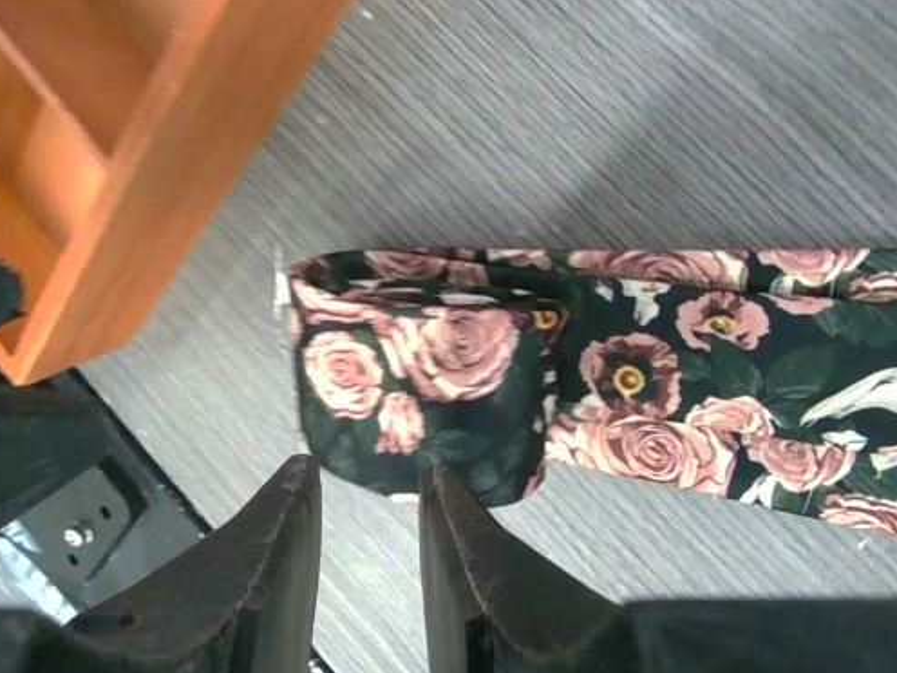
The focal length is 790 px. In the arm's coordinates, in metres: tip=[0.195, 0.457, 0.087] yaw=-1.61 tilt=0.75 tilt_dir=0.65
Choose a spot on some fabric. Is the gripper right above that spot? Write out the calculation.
Fabric: at (896, 391)
Going straight down, the gripper lands at: (427, 430)
Offset right in the picture ≈ 0.087 m
Offset up in the picture ≈ 0.013 m
Picture right, in the arm's axes = (cos(yaw), sin(yaw)) = (cos(-1.61), sin(-1.61)) = (-0.039, -0.999)
Picture up, in the arm's axes = (-sin(yaw), cos(yaw)) = (0.999, -0.039)
Move = offset right · picture right + offset up · picture up = 0.087 · (-0.039, -0.999) + 0.013 · (0.999, -0.039) = (0.010, -0.087) m
Target = tip + move = (0.195, 0.457) + (0.010, -0.087) = (0.205, 0.370) m
Distance to move = √(0.010² + (-0.087)²) = 0.088 m
Lined up (within 0.02 m)? 0.088 ≥ 0.02, so no
